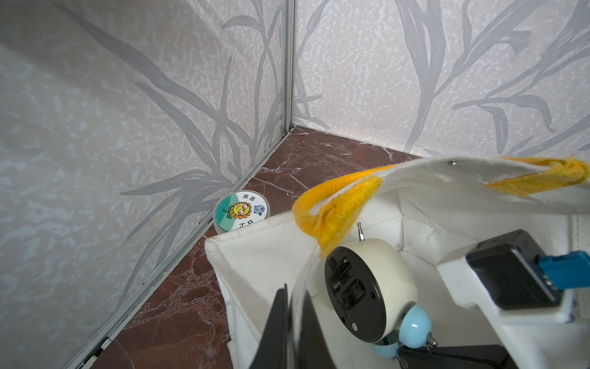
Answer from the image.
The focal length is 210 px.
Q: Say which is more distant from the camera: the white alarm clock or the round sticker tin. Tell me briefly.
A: The round sticker tin, I'd say.
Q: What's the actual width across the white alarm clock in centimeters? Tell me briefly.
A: 8.5 centimetres wide.
